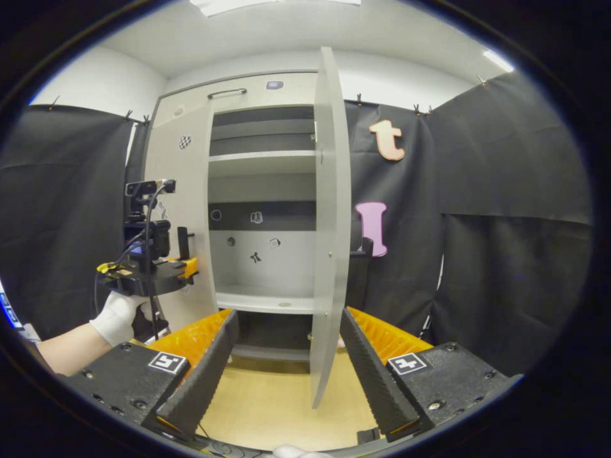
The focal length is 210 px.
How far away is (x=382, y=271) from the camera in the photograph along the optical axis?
3.415 feet

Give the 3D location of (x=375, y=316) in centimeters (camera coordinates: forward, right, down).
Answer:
(108.2, 43.7, 59.4)

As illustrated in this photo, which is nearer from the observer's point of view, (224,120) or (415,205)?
(224,120)

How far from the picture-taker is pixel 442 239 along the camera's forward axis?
0.986 m

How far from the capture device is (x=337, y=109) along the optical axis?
0.612 feet

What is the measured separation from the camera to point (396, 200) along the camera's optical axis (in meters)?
0.991

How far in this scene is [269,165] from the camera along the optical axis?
52.4cm

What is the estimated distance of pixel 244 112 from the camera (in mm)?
456

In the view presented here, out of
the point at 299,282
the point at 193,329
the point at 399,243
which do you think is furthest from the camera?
the point at 399,243

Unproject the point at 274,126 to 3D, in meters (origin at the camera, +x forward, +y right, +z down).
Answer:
(0.588, -0.094, -0.382)

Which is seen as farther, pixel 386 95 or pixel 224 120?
pixel 386 95

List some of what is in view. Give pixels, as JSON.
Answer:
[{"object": "wooden floor", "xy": [274, 401]}, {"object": "handle", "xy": [183, 243]}, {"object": "dark back band", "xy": [262, 215]}]

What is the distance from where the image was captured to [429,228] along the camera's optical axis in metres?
0.994

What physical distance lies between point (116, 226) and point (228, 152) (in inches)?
30.62

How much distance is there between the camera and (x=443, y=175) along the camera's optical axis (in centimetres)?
91.9

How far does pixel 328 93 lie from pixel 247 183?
606mm

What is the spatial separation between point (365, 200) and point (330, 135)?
82.8cm

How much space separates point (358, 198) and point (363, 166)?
198 millimetres
